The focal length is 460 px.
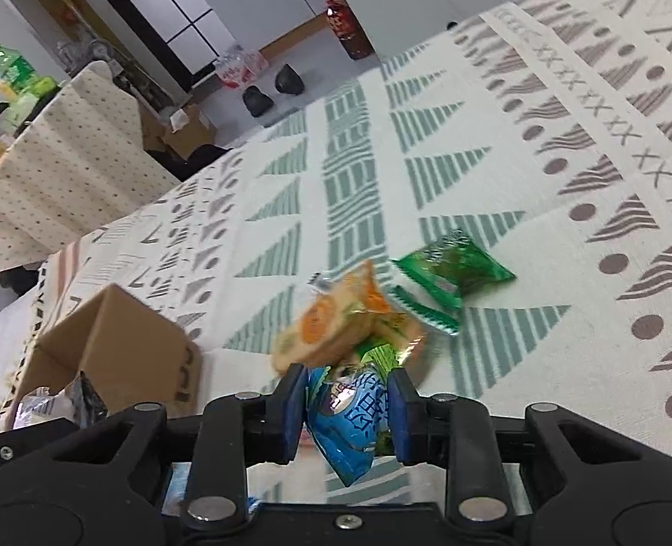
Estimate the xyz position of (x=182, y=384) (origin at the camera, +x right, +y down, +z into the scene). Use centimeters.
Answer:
(-11.4, 8.3, 32.4)

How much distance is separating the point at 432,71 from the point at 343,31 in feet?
4.75

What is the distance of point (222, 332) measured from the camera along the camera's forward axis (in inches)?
14.90

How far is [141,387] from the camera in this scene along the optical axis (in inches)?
11.21

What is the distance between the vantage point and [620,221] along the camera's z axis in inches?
9.13

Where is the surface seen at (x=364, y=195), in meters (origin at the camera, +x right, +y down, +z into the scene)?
(0.025, -0.066, 0.391)

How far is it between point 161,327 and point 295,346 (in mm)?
116

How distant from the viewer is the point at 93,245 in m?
0.75

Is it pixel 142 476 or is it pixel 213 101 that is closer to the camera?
pixel 142 476

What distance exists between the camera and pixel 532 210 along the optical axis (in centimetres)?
27.6

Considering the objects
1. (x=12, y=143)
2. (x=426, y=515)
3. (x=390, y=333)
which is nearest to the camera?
(x=426, y=515)

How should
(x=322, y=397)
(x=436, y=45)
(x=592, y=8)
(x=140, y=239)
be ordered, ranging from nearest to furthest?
(x=322, y=397) < (x=592, y=8) < (x=436, y=45) < (x=140, y=239)

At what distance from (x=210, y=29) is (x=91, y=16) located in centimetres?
92.0

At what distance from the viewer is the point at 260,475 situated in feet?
0.86

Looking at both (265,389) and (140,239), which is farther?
(140,239)

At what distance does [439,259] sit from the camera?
25.6 cm

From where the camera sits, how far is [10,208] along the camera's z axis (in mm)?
778

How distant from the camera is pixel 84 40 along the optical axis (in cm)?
260.4

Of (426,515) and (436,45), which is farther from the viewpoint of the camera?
(436,45)

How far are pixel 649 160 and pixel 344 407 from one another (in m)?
0.25

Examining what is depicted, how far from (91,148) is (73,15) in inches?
103.17

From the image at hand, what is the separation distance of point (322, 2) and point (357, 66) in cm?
89.9

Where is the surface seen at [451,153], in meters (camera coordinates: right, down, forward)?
(0.094, -0.097, 0.360)
